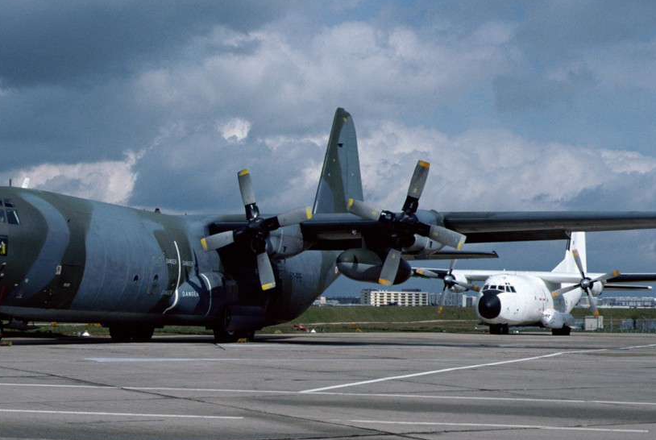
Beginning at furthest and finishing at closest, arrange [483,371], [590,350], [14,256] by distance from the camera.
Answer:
[590,350] → [14,256] → [483,371]

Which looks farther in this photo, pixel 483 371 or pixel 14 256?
pixel 14 256

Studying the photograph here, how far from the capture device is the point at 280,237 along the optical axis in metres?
32.9

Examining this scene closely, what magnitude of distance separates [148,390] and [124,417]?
342 centimetres

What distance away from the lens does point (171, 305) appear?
3082 cm

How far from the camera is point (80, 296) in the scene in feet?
89.7

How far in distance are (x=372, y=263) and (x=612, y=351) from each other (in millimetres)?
9960

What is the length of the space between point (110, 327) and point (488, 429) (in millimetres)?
23860

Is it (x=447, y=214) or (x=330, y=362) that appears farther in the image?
(x=447, y=214)

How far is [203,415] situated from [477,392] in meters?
5.34

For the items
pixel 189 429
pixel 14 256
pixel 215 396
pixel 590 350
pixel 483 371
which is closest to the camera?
pixel 189 429

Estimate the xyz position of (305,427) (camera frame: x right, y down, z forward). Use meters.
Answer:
(-0.25, 2.26, 9.90)

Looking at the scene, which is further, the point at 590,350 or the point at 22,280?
the point at 590,350

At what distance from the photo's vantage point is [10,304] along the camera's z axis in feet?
84.2

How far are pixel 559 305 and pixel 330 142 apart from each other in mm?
26649

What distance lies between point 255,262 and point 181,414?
24258mm

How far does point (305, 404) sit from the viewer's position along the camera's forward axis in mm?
12308

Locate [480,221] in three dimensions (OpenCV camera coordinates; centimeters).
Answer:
(524, 5, 3151)

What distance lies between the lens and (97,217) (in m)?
28.6

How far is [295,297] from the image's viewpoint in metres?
37.5

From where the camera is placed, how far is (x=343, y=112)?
3983cm

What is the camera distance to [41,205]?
26.5m

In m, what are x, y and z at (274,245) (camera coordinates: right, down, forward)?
(-1.92, 0.91, 32.78)
